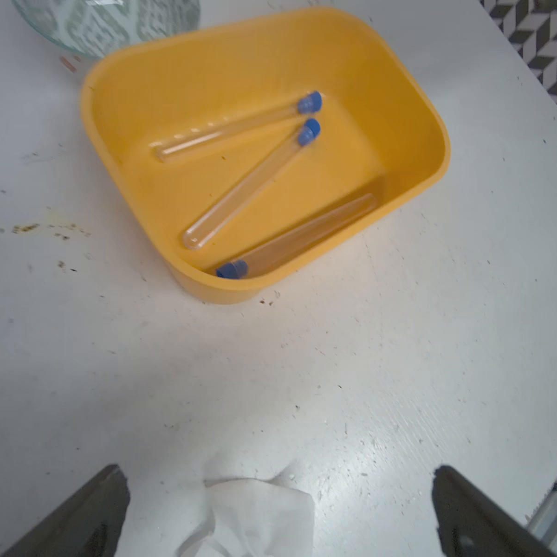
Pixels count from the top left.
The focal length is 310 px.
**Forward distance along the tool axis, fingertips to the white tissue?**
5.6 centimetres

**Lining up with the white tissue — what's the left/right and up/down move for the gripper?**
right 0.2 centimetres, down 11.9 centimetres

